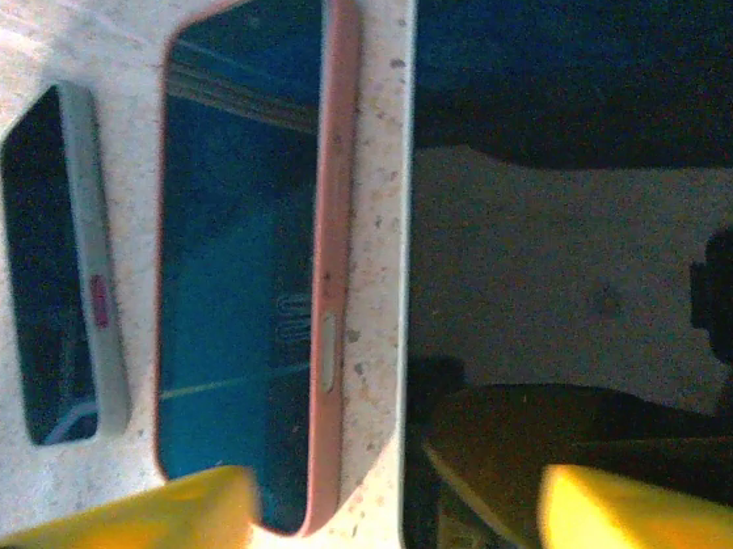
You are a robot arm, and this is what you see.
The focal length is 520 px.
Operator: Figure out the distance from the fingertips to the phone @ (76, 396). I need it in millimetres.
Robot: 164
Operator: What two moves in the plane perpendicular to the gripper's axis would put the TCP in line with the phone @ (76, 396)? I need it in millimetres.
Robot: left 125; down 49
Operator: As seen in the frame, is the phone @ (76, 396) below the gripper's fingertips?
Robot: no
